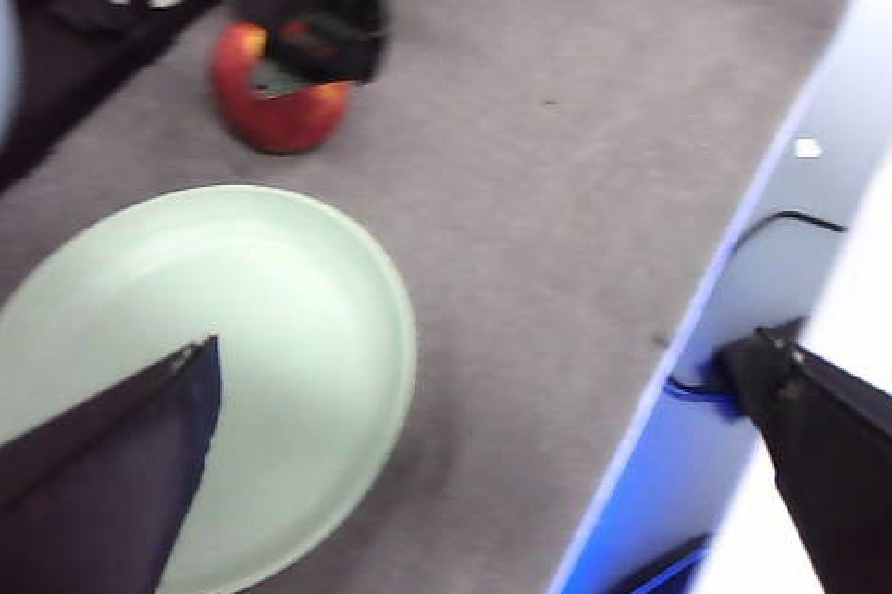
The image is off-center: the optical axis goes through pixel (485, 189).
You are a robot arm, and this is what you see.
Report the 3D vector pointing from the gripper's fingertips to the apple. Axes: x right, y down, z forward. Units: centimeters.
=> [-11.1, -6.2, 32.4]
